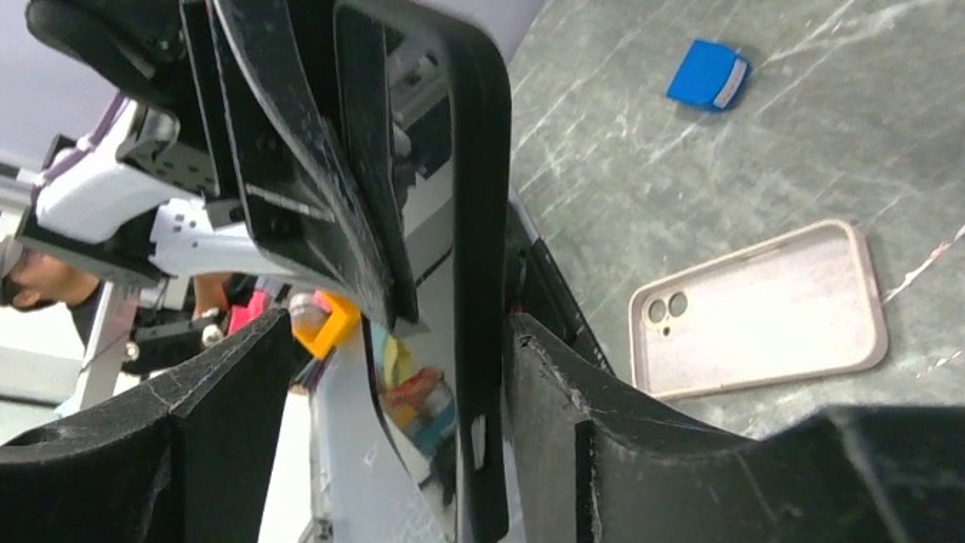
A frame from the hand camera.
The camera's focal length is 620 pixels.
Compared with the fingertips, the pale beige phone case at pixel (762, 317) sits off to the side by 19.4 centimeters to the right.
From where the picture was taken, the pale beige phone case is about 34.3 centimeters away.
